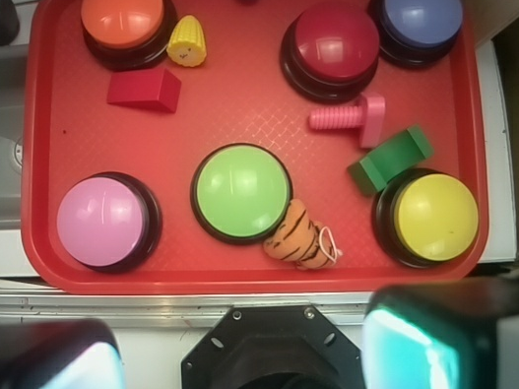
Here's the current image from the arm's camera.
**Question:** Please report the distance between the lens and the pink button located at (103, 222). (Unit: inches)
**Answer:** 10.1in.

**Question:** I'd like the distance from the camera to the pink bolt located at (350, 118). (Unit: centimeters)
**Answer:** 27.1cm.

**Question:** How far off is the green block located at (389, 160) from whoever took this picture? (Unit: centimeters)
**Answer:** 28.0cm.

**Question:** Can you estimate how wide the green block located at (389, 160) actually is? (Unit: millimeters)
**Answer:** 30mm.

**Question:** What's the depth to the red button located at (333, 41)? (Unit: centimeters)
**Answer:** 25.8cm.

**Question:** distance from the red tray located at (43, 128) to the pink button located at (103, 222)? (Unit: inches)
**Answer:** 4.7in.

